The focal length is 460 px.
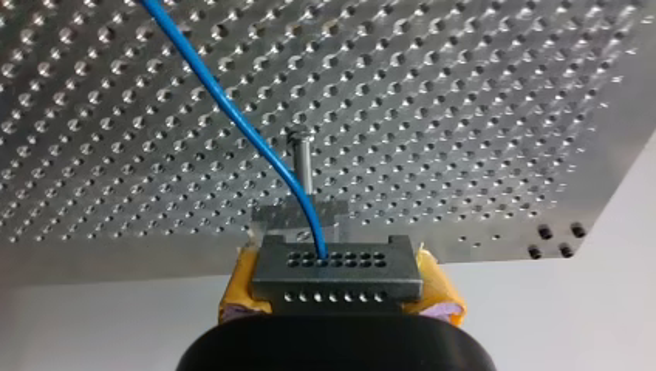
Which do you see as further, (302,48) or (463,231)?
(463,231)

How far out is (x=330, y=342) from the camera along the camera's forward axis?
78mm

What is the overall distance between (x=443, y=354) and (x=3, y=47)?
0.285 metres

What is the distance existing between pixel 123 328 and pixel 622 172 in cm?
49.0

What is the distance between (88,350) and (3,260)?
176mm

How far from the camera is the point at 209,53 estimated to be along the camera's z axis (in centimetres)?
26.6

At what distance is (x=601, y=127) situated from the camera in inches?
12.93

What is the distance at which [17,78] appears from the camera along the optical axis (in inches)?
10.55

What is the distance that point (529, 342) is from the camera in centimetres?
72.7

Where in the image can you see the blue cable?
(234, 116)

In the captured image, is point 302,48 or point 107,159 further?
point 107,159

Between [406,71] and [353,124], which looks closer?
[406,71]

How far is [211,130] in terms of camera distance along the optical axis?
1.004 ft

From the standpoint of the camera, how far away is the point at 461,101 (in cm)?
30.3

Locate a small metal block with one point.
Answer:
[280, 217]

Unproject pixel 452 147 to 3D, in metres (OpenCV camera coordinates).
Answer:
(0.088, -0.036, 0.333)

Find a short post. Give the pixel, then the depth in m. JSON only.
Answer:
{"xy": [300, 163], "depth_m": 0.301}

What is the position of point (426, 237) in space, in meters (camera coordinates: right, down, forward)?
(0.085, 0.034, 0.412)

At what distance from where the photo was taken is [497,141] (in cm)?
33.2

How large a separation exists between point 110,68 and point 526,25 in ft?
0.785

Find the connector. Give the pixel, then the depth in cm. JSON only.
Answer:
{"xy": [338, 277], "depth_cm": 11.1}
